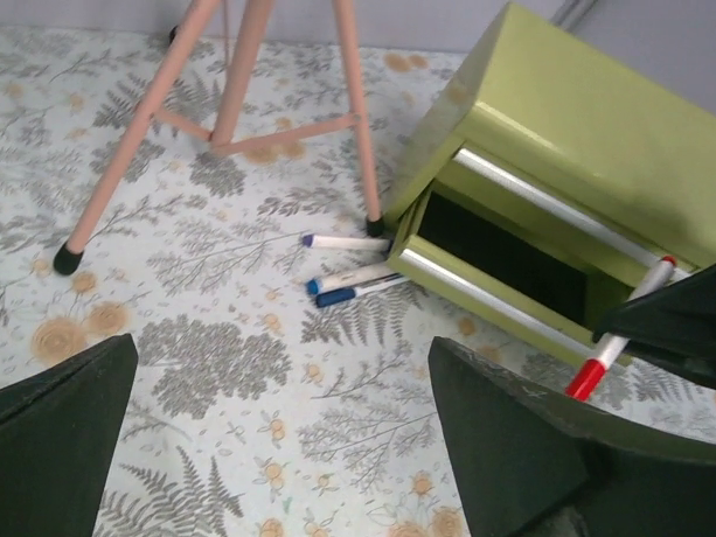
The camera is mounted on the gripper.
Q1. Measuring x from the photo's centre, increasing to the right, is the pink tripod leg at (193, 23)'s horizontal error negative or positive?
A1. negative

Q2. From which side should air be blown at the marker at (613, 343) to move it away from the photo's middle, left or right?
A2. left

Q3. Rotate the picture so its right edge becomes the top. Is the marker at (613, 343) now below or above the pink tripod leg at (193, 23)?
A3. above

